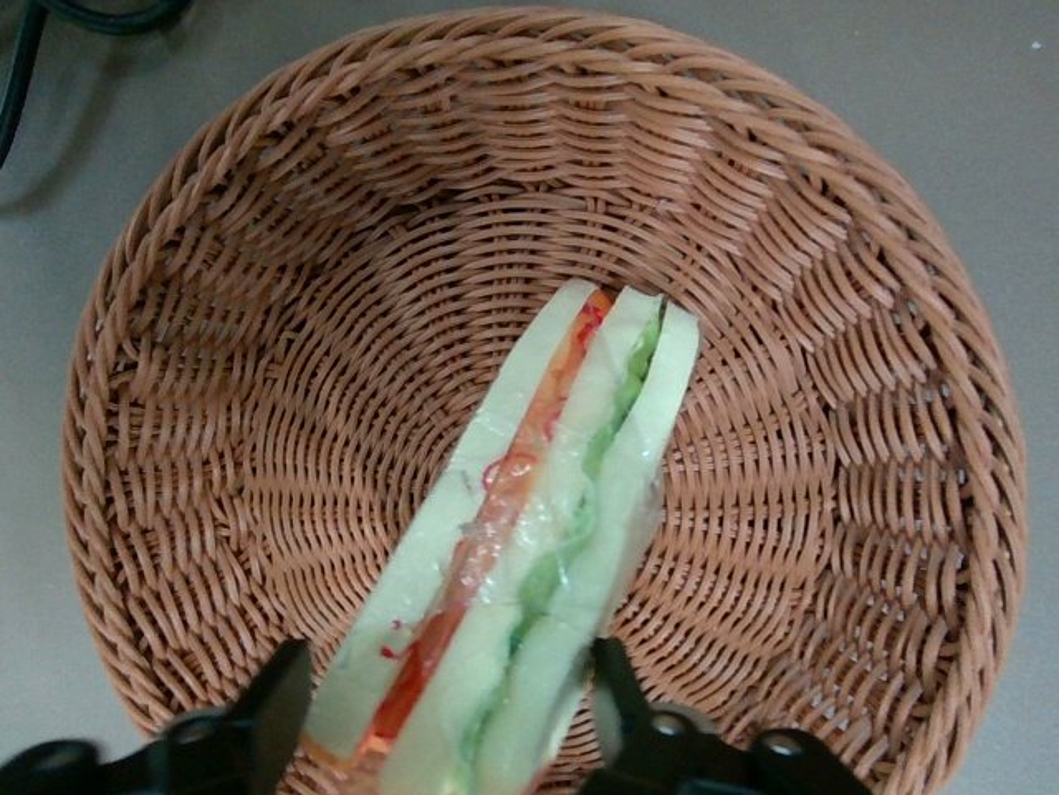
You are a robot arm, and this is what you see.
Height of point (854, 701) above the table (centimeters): 3.4
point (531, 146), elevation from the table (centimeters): 2.4
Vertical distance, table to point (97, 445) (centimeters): 5.5
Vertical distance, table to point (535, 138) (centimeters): 2.6
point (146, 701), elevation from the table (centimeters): 5.4
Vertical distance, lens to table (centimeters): 23.5
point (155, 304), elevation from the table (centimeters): 5.0
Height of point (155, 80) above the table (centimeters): 0.0
